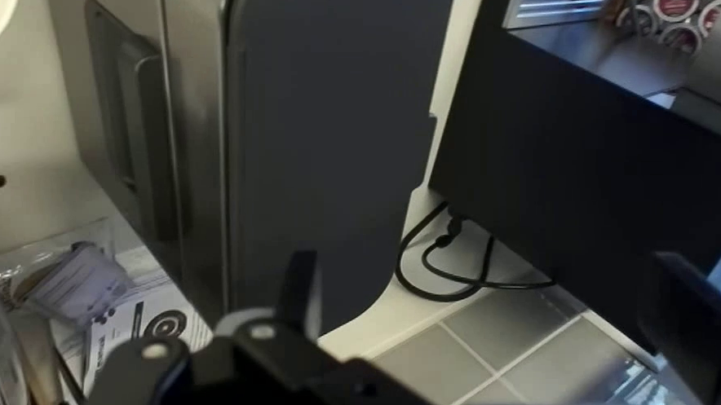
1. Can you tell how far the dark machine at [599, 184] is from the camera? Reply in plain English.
That's 60.3 cm.
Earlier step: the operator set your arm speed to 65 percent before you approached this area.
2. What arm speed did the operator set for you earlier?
65 percent
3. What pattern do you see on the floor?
The floor has a grid of grey square tiles separated by pale lines.
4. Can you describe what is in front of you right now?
I see a large dark grey and metallic appliance-like object next to a big black panel or cabinet, with a looped black cable between them. Grey tiles lie below, and printed papers and a clear plastic bag are on the left. Parts of my black gripper show at the bottom and right edges.
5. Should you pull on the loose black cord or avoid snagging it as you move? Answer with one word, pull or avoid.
Avoid
